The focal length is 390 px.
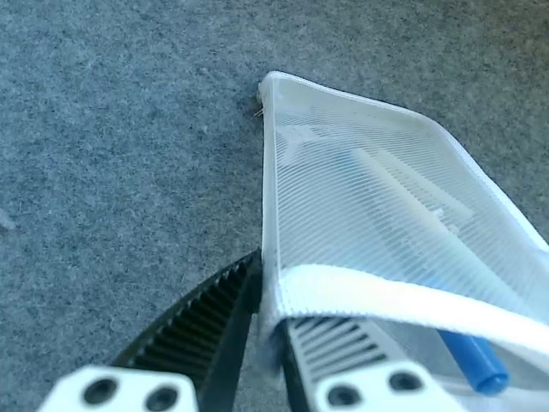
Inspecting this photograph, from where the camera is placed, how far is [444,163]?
0.868ft

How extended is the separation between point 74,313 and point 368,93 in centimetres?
24.8

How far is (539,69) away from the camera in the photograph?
0.332 m

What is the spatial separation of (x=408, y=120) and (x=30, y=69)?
26.3 cm

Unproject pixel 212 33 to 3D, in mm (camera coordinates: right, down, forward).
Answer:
(-47, -129, 290)

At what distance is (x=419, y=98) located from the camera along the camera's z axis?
0.303 m

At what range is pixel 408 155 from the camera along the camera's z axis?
26.1 cm

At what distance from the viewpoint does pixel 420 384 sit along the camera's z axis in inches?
2.97

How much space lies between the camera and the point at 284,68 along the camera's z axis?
11.46 inches

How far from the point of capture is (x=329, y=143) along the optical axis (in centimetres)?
24.9

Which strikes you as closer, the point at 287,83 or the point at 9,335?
the point at 9,335

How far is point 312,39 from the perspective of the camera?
0.303 meters

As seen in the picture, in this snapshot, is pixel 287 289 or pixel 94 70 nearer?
pixel 287 289

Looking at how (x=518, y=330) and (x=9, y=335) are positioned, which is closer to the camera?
(x=518, y=330)

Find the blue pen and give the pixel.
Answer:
[469, 357]

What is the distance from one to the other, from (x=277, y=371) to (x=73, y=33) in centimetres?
27.3

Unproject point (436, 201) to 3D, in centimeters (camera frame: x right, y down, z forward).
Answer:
(9.9, -0.2, 23.9)

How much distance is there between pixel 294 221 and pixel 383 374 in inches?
4.46
